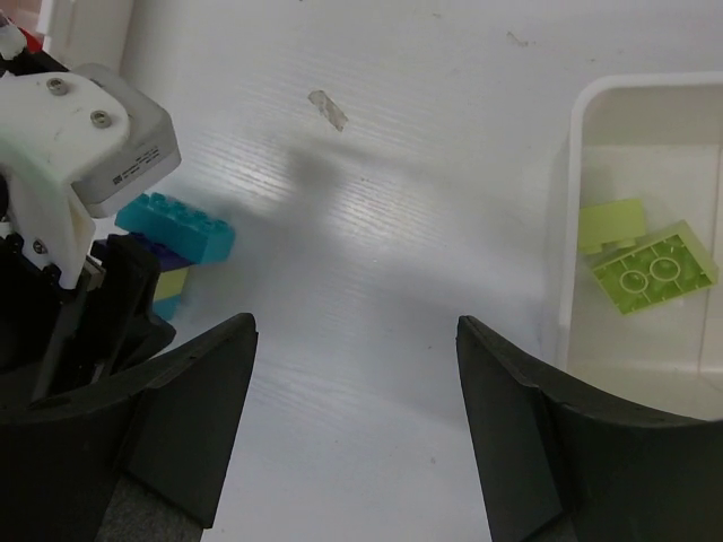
Prompt: whats the distance gripper tips -> the white plastic tray near (646, 140)
(Unit: centimeters)
Response: 19.3 cm

Prompt: Lateral shift needed to align the end effector with the teal-and-purple plastic brick near (197, 236) in centimeters?
Response: left 9.9 cm

Prompt: How far should I advance the hand so its fingertips are level with the teal-and-purple plastic brick near (197, 236) in centimeters?
Response: 10.2 cm

Prompt: Does the green brick near (671, 264) lie closer than 40 cm to the tips of the claw?
Response: yes

